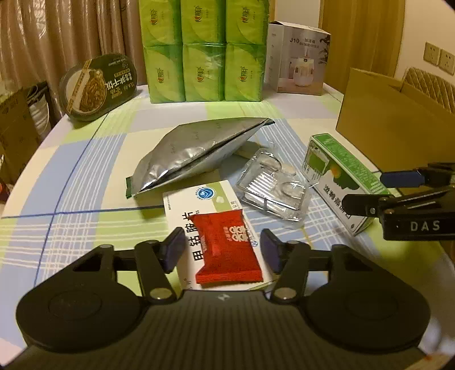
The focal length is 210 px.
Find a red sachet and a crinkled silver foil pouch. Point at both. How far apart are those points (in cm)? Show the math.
Red sachet: at (229, 248), depth ≈ 14.2 cm
Crinkled silver foil pouch: at (196, 152), depth ≈ 21.4 cm
Difference in the image plane ≈ 8.2 cm
Depth difference = 21.4 − 14.2 = 7.2 cm
Straight-line distance = √(difference in the image plane² + depth difference²) = √(8.2² + 7.2²) = 10.9 cm
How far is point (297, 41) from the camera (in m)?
0.40
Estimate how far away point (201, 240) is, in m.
0.15
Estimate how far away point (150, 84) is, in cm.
39.9
